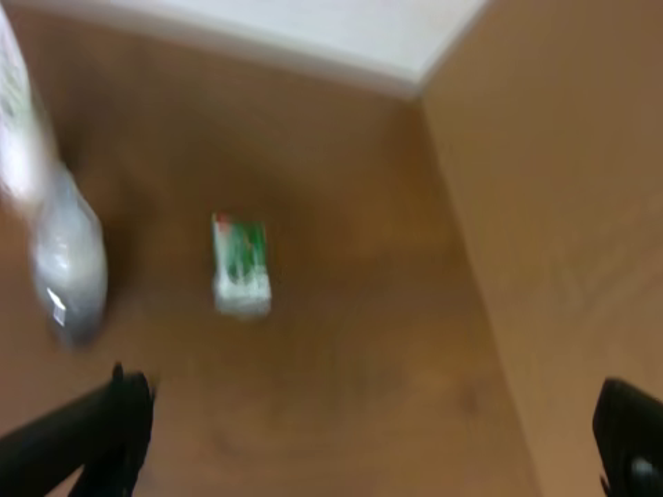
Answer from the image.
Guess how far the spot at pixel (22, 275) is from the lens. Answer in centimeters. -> roughly 43.2 cm
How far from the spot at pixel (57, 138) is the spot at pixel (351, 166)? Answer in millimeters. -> roughly 366 mm
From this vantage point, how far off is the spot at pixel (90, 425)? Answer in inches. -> roughly 3.1 in
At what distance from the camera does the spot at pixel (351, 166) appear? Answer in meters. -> roughly 0.676 m
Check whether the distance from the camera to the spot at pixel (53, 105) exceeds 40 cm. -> yes
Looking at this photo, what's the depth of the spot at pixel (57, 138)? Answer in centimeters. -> roughly 50.3 cm
